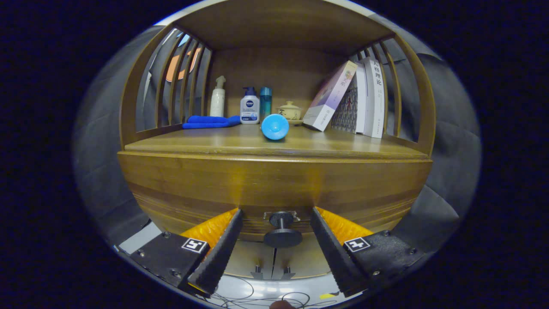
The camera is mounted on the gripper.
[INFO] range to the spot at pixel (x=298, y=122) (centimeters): 39
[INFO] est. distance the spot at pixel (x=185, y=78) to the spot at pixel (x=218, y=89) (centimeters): 15
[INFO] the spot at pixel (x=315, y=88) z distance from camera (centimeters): 44
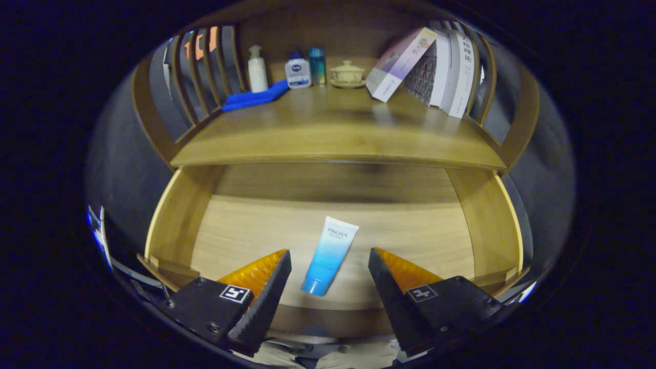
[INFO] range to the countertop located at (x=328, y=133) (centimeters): 18
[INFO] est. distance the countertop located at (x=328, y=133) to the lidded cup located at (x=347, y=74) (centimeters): 24
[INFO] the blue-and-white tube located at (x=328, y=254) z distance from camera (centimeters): 18
